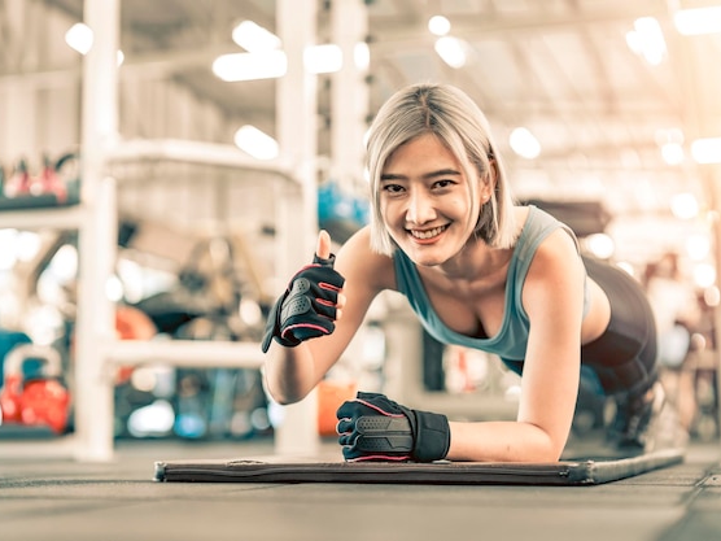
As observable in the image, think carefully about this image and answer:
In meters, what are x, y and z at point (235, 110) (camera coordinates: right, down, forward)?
(-1.77, -2.25, 13.33)

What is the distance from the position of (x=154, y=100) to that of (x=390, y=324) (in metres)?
7.98

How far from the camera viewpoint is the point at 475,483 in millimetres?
1335

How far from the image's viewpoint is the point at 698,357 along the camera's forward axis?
6.48 meters

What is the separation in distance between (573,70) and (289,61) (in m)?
8.29

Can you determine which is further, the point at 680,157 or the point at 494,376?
the point at 680,157

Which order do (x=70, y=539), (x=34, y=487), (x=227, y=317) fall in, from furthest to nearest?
(x=227, y=317) → (x=34, y=487) → (x=70, y=539)

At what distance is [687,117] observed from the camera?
3988 millimetres

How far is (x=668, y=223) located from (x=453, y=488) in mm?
14198

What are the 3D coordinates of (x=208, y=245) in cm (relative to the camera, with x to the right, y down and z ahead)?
(-84, -14, 520)

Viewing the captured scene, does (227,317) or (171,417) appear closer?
(227,317)

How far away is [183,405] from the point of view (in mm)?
5214

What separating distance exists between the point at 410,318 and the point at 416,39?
6.36 ft

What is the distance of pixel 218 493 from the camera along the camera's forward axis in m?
1.21

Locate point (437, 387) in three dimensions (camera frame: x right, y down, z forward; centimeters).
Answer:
(44, 66, 537)

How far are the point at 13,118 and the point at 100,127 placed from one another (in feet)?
24.5

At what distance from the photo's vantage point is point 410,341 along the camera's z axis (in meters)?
5.07

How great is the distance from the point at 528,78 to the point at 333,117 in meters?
6.82

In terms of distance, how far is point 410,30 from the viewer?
231 inches

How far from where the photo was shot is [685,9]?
3.63 meters

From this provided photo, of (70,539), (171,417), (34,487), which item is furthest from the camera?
(171,417)

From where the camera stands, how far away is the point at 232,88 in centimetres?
1259

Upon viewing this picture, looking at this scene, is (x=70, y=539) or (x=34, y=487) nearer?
(x=70, y=539)
